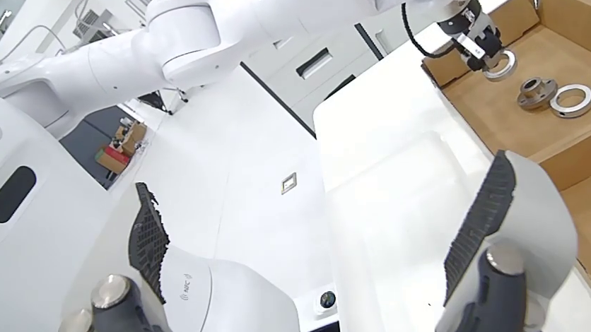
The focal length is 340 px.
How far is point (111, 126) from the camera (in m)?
5.260
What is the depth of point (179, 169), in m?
3.926
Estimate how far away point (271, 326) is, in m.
0.520
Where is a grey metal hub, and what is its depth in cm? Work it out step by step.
Position in the image: (536, 92)
Opposite edges: (520, 92), (553, 96)
Apparent span = √((553 - 520)² + (96 - 92)²) = 33 px
True span ≈ 4.5 cm
Depth = focal length · true span / apparent span = 340 · 4.5 / 33 = 46.4 cm
